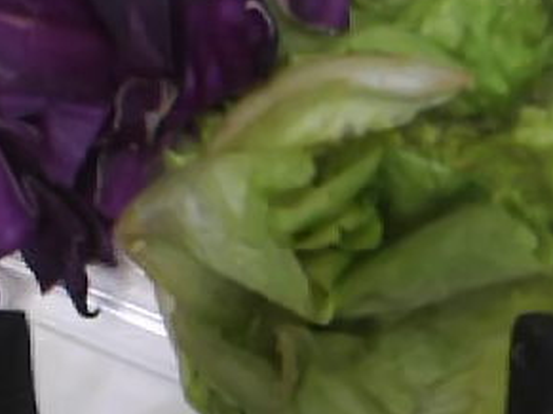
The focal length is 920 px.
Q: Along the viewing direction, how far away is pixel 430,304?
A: 17.4 centimeters
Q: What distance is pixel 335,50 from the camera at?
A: 16.2 centimeters
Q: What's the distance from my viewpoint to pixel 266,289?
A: 15.7 centimeters
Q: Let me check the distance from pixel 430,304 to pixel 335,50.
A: 5.0 centimeters
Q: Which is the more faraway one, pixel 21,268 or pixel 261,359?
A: pixel 21,268
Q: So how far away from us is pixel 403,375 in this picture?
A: 17.8 centimeters
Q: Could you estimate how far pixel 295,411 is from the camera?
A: 16.8 centimeters
